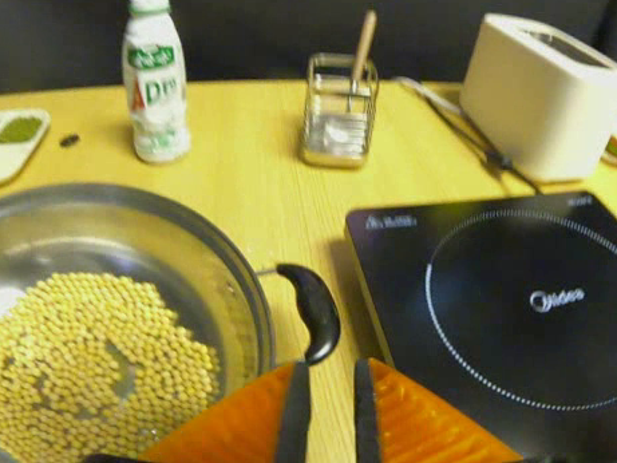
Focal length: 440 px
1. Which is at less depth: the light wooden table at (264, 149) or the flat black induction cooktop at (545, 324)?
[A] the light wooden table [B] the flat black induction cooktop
B
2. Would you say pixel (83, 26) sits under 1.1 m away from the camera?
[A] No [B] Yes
B
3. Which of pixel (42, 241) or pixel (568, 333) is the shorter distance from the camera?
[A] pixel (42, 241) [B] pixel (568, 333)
B
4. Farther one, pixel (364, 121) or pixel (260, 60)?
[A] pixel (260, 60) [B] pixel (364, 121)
A
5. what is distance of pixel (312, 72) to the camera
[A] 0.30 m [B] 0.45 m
B
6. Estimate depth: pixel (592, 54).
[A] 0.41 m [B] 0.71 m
A
